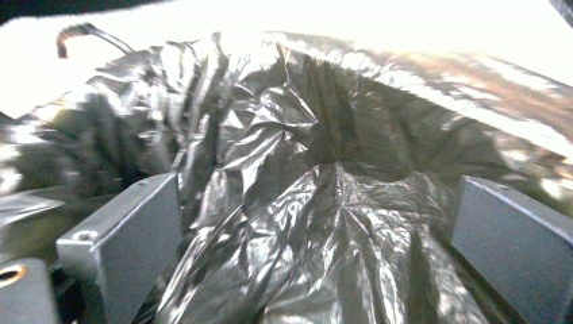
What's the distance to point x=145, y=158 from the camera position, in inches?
4.7 inches
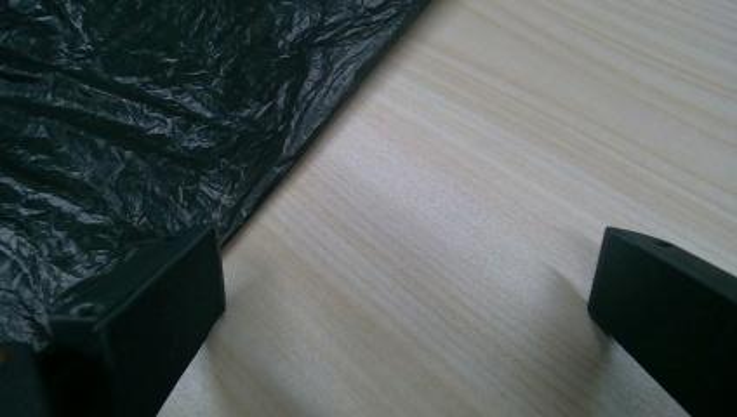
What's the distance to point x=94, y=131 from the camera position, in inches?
4.7 inches
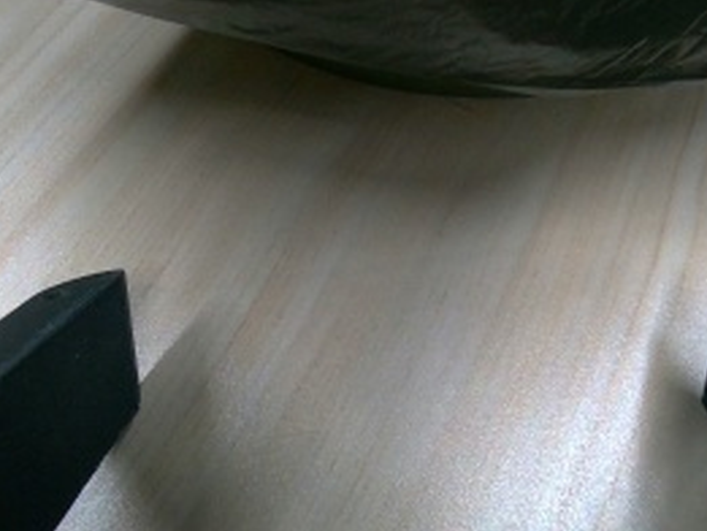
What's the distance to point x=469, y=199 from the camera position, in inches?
4.4 inches
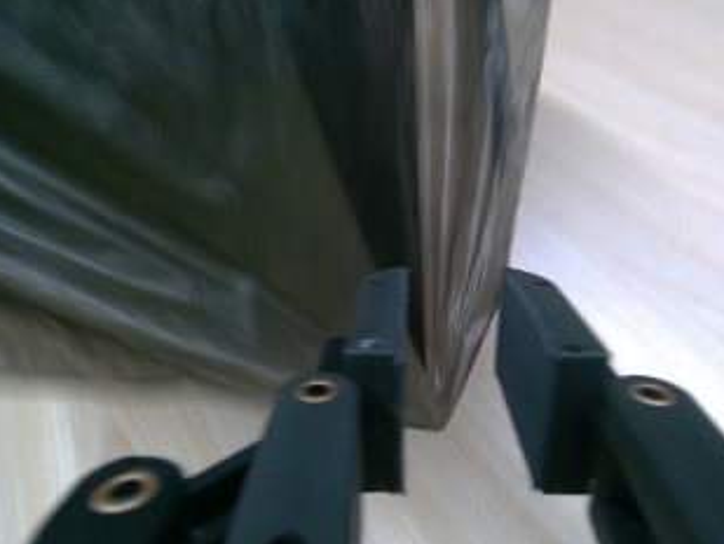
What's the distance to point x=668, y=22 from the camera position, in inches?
12.1 inches
